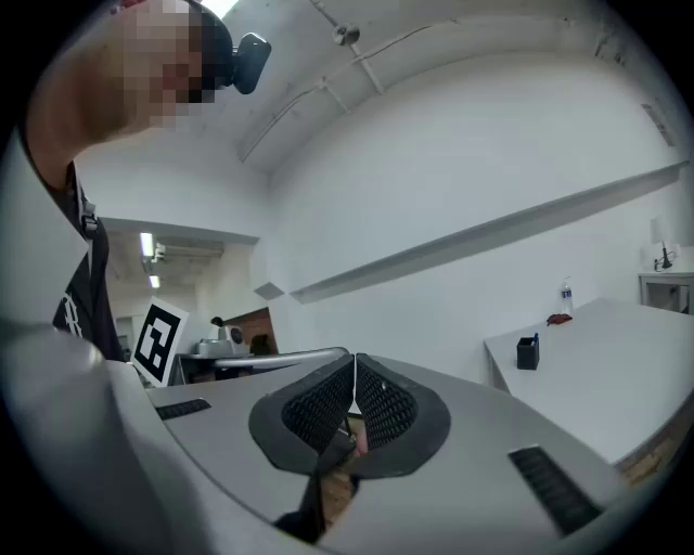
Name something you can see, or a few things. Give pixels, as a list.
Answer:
- pen holder (527, 351)

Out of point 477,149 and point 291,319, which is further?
point 291,319

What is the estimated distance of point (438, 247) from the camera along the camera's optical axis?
906 millimetres

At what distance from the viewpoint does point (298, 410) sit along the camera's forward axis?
0.06 metres

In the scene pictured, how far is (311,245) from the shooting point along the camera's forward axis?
3.960ft

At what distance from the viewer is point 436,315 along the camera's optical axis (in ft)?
3.00

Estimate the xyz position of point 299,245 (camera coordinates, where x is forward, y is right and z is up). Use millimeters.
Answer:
(1272, -401, 230)

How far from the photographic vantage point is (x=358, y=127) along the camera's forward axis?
3.351 feet

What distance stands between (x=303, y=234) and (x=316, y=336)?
864 millimetres

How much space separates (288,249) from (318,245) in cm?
32.3

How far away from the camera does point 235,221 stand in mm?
1147

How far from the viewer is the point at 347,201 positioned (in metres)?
1.06

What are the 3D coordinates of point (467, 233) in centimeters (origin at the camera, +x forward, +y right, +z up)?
(82.2, 68.9, 23.7)

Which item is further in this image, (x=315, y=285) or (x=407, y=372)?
(x=315, y=285)

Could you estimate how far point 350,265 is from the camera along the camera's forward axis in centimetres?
104.4

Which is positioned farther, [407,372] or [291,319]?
[291,319]

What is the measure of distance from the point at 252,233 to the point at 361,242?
95.4cm

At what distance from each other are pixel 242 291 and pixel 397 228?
75.65 inches
